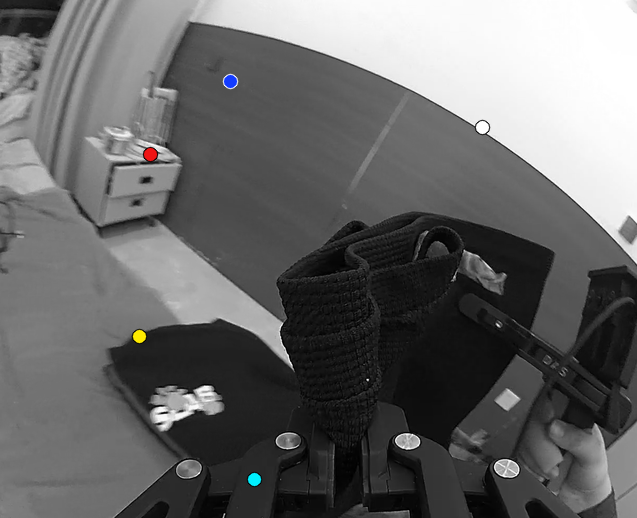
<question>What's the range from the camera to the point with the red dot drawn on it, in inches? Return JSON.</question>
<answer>{"result_in": 49.2}</answer>
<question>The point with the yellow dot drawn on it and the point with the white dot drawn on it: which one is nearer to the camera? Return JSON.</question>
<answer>{"result": "point with the yellow dot drawn on it"}</answer>
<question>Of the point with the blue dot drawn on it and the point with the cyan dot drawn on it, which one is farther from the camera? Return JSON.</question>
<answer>{"result": "point with the blue dot drawn on it"}</answer>
